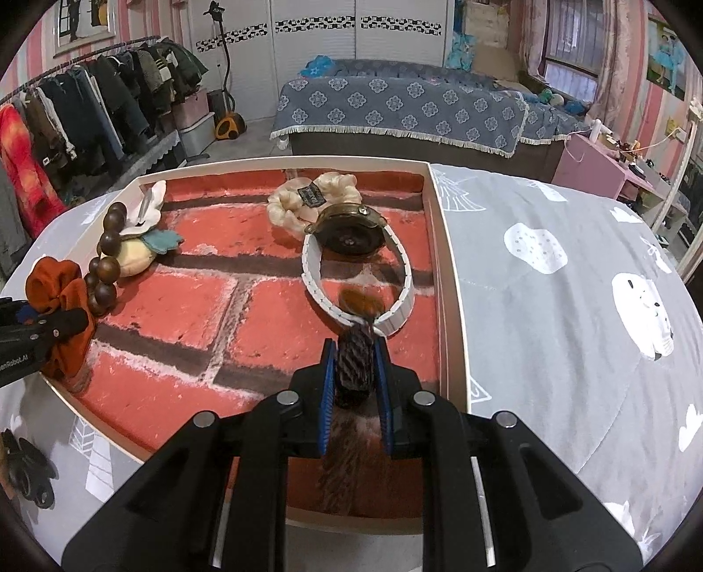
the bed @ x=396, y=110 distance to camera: 43.5 inches
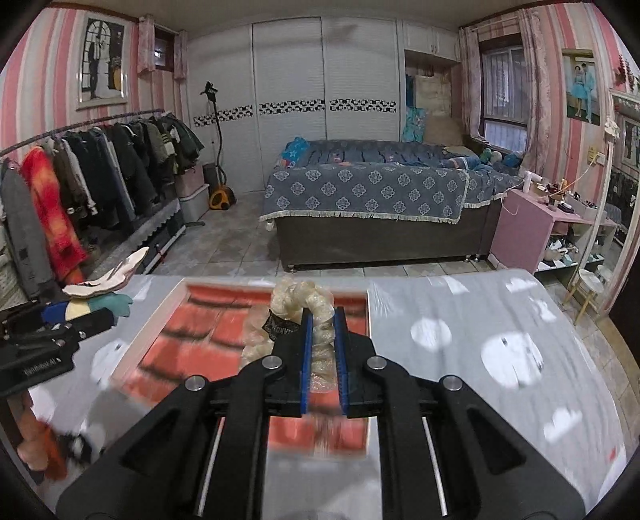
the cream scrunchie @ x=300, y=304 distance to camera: 4.6 inches
